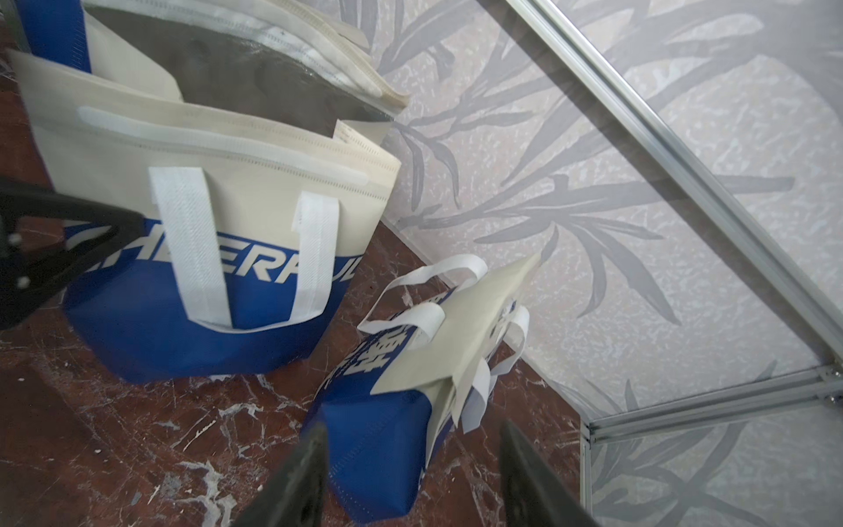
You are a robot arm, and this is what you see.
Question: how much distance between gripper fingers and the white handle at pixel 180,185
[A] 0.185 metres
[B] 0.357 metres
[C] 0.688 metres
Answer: [A] 0.185 metres

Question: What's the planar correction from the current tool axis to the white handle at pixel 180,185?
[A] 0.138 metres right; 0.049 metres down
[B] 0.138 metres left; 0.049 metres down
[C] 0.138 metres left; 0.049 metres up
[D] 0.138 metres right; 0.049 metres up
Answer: [C] 0.138 metres left; 0.049 metres up

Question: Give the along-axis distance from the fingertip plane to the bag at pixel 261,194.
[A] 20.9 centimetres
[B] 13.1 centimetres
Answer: [B] 13.1 centimetres

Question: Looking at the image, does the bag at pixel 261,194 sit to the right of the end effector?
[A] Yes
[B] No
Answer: [B] No

